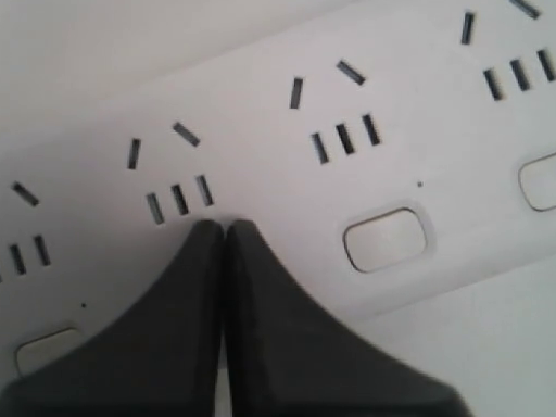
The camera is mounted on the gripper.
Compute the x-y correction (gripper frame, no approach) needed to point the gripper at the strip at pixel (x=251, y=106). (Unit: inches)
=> Right: 0.3 in, up: 1.4 in
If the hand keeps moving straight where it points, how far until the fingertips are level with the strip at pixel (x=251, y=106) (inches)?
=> Around 0.8 in
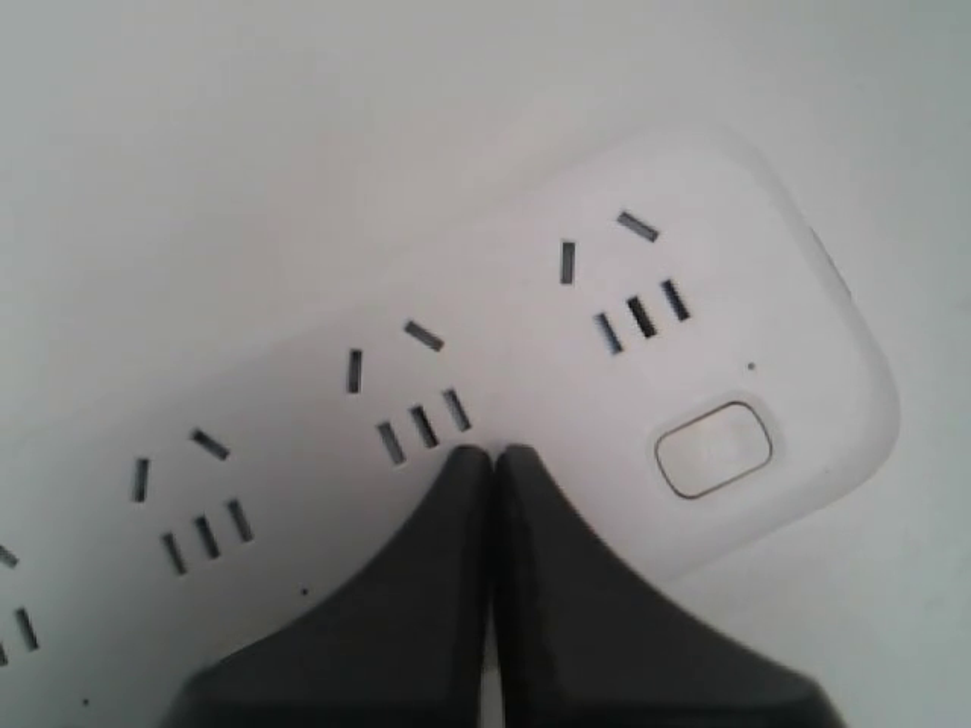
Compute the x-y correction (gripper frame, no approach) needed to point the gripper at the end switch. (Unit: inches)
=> Right: 1.5 in, up: 0.4 in
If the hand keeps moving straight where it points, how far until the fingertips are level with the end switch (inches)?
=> Around 0.4 in
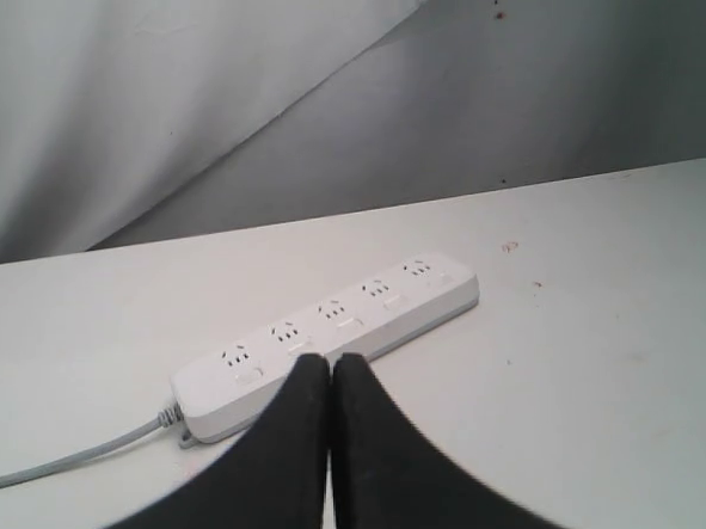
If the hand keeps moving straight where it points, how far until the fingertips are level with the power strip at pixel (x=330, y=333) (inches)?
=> Around 11.6 in
